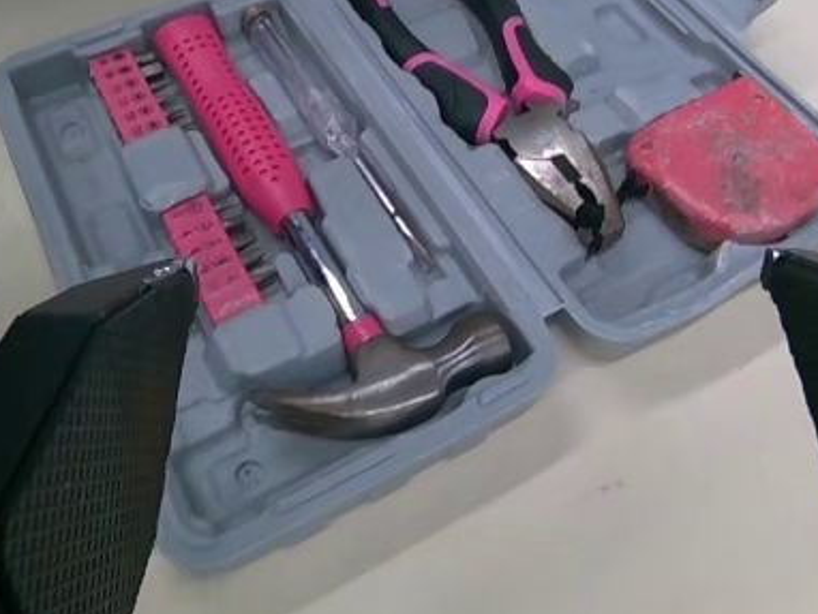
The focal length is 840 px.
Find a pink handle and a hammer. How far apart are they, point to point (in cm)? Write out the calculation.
Pink handle: at (240, 129), depth ≈ 28.6 cm
Hammer: at (399, 390), depth ≈ 23.4 cm
Gap in the image plane ≈ 9.4 cm
Depth gap = 28.6 - 23.4 = 5.2 cm
Straight-line distance = sqrt(gap in the image plane^2 + depth gap^2) = sqrt(9.4^2 + 5.2^2) = 10.7 cm
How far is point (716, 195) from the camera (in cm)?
26.8
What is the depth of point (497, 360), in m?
0.242
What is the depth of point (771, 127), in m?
0.282
